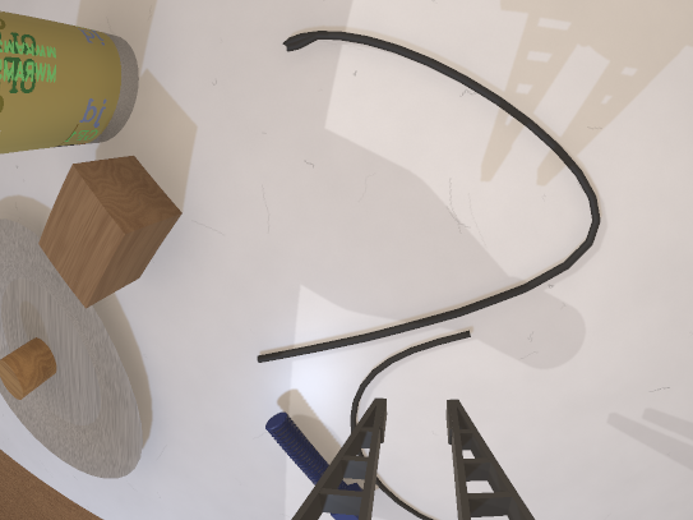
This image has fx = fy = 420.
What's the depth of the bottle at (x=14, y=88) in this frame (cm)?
12.0
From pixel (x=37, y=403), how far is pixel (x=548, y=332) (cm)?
41.2
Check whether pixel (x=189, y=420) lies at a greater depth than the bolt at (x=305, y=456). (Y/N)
Y
